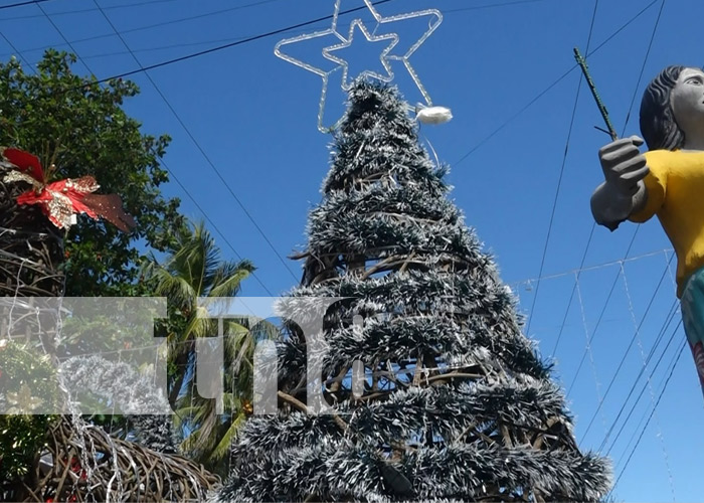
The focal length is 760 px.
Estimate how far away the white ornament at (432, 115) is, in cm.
573.0
